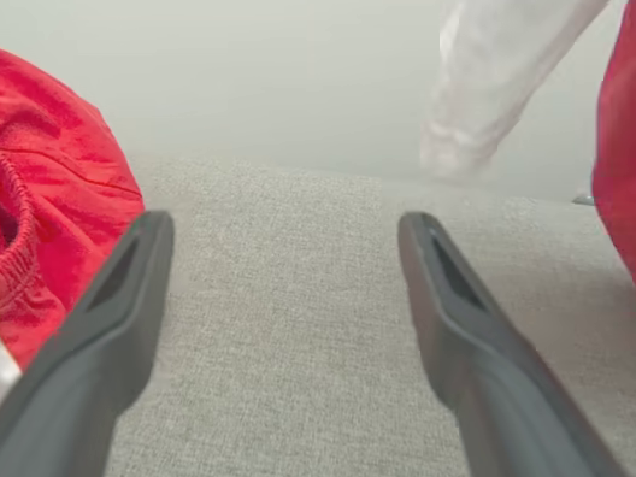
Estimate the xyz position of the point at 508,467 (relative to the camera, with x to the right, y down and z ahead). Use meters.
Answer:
(0.021, 0.025, 0.067)

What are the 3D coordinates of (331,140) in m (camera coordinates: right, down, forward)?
(0.017, -0.125, 0.756)

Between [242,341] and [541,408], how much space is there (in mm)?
224

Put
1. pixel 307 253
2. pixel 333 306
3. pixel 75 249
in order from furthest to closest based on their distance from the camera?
pixel 307 253 → pixel 333 306 → pixel 75 249

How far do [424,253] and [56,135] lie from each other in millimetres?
248

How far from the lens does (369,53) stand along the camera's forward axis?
0.686 metres

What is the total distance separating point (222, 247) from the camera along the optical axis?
0.347 m

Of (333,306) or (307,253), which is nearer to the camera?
(333,306)

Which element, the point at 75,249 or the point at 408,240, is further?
the point at 75,249

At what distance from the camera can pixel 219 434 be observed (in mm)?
241

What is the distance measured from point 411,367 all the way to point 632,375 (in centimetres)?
10.4

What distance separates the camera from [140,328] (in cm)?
8.3

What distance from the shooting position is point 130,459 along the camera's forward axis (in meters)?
0.228

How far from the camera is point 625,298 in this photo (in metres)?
0.330

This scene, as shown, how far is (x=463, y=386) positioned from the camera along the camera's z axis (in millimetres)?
79

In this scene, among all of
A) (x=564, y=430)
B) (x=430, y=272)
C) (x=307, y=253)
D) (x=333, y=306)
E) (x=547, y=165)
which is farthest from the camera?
(x=547, y=165)

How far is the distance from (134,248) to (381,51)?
0.638 m

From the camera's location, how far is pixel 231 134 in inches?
30.42

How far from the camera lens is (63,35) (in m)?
0.734

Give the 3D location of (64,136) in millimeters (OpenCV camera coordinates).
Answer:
(-127, -51, 290)

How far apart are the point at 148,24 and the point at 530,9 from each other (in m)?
0.643

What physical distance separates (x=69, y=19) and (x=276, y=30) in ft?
0.881

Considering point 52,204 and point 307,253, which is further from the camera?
point 307,253
